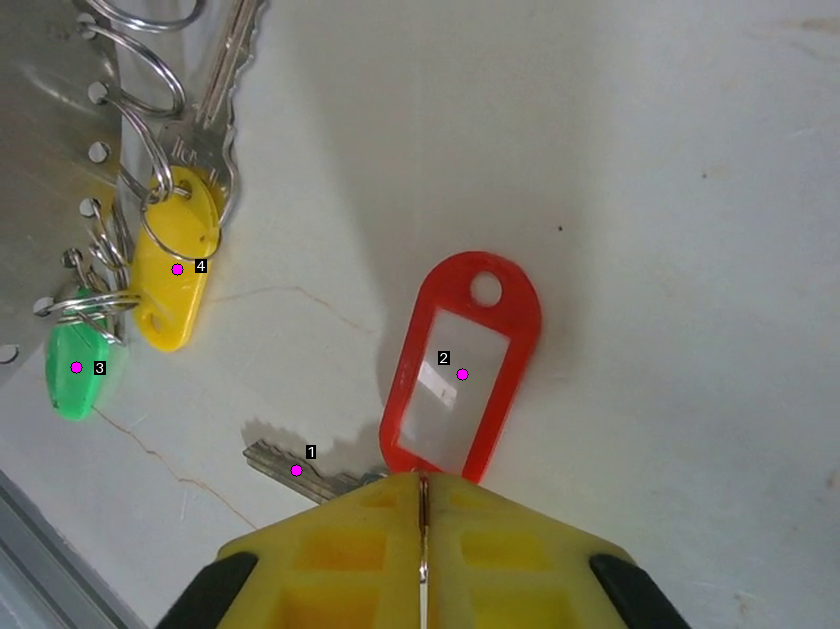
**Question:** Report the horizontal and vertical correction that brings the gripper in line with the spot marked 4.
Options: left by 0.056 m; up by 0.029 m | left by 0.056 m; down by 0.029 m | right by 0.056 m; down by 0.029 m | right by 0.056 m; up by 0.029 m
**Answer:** left by 0.056 m; up by 0.029 m

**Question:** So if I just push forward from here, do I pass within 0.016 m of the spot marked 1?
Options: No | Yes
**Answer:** No

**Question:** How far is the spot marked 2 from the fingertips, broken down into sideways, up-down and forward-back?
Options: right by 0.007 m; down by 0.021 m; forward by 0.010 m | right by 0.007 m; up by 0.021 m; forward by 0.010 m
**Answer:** right by 0.007 m; up by 0.021 m; forward by 0.010 m

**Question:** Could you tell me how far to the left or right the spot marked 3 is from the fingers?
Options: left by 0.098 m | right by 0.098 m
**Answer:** left by 0.098 m

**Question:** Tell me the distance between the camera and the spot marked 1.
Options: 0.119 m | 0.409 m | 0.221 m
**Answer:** 0.119 m

